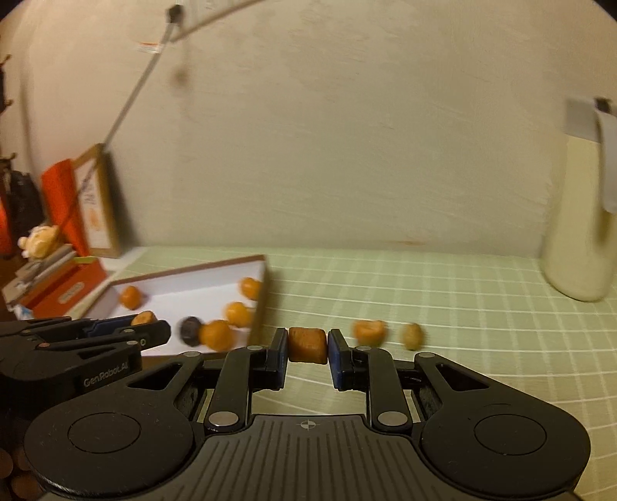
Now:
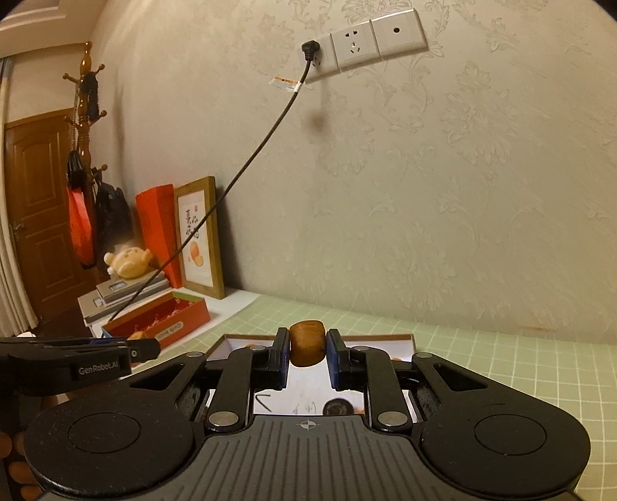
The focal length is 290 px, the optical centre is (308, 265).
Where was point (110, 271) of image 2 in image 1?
[26, 254]
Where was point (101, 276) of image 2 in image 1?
[20, 262]
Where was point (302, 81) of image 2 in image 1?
[164, 42]
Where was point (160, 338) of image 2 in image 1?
[66, 300]
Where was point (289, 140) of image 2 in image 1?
[158, 97]
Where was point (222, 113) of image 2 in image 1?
[106, 83]
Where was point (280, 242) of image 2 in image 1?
[160, 194]
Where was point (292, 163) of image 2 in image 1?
[162, 118]
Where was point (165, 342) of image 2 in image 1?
[70, 303]
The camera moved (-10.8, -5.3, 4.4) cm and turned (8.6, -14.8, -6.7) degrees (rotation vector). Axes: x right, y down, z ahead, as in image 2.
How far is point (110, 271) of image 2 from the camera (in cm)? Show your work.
Match in image 1: (26, 254)
Lens distortion: too large to triangulate
Estimated depth ~ 93.0 cm
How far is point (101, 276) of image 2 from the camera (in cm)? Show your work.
Match in image 1: (20, 262)
Lens distortion: too large to triangulate
Estimated depth ~ 120.3 cm
